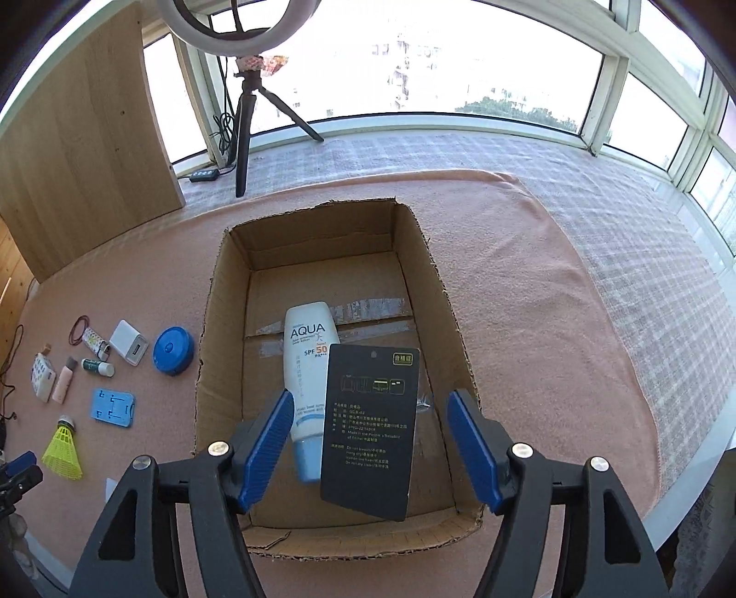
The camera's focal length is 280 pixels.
- how much farther the corrugated cardboard box at pixel 441,295 is than the matt black card at pixel 368,423: 7.3 cm
- depth reading for the glossy plastic tube at pixel 306,368: 19.5 cm
- the point at 592,258 z-depth: 29.2 cm
